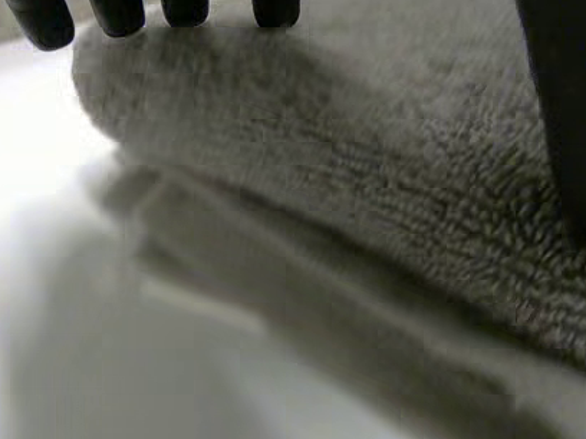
> What distance is the spot at (58, 157) from the camera at?
35.8 centimeters
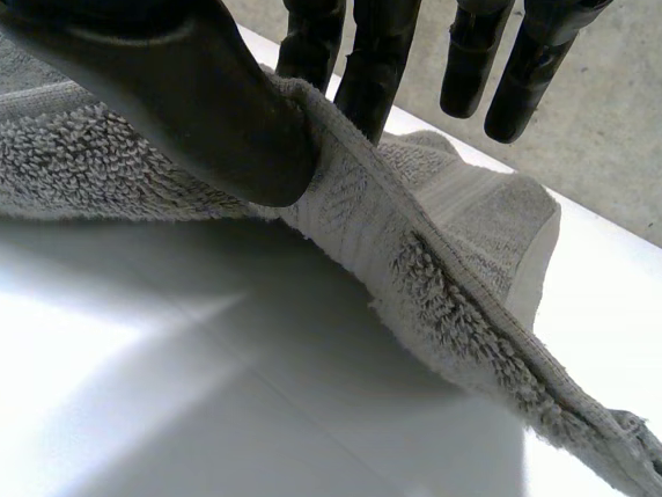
> What distance is the spot at (211, 419) from the camera at?
22.0 centimeters
